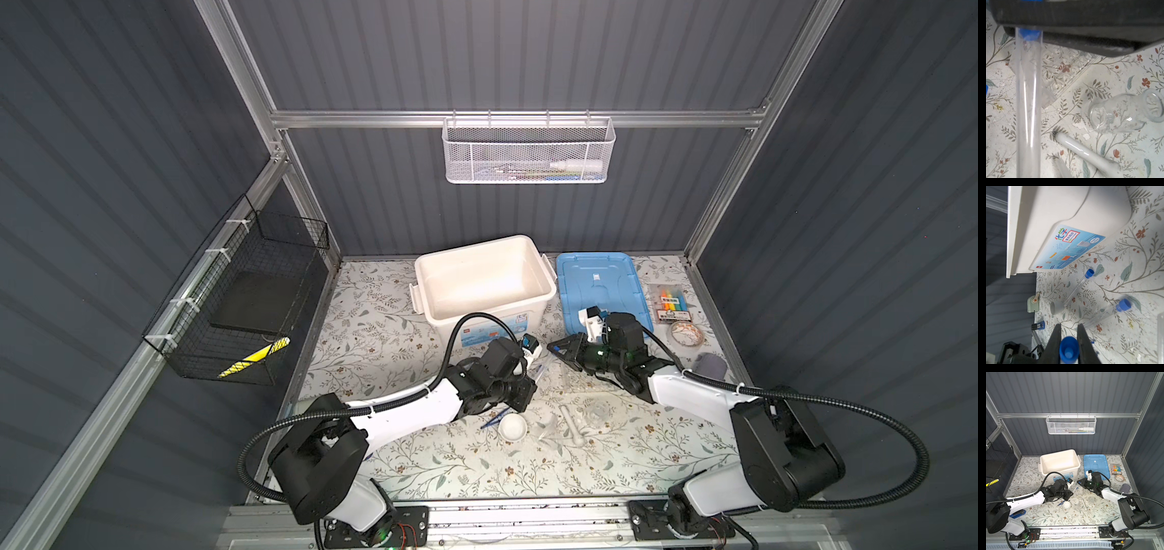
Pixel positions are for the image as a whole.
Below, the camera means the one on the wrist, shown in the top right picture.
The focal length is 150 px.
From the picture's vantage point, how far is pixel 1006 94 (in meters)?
0.183

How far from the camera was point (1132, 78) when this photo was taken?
0.316 metres

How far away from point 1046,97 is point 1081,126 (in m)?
0.064

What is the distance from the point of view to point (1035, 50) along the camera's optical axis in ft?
0.275

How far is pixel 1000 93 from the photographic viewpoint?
17.9cm

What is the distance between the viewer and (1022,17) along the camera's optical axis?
0.074m

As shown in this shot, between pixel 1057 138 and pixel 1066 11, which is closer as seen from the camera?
pixel 1066 11

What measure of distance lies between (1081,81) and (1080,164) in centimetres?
11.4

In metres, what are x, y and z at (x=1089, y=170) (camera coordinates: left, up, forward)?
(-0.019, -0.104, 0.214)

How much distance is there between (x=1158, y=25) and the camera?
71 mm

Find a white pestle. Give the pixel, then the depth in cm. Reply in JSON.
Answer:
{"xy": [1087, 152], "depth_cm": 20.3}

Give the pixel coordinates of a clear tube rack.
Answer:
(1066, 70)

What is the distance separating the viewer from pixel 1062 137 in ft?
0.643

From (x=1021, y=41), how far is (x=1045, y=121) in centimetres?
13.6

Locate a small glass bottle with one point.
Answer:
[1125,112]

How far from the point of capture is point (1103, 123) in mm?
246

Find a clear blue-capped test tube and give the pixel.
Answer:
[1027, 112]

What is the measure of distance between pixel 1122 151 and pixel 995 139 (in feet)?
0.621

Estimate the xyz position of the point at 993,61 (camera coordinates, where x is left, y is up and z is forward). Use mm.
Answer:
(107, 35, 188)

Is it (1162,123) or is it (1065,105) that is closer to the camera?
(1065,105)

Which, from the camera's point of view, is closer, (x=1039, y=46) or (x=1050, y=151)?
(x=1039, y=46)
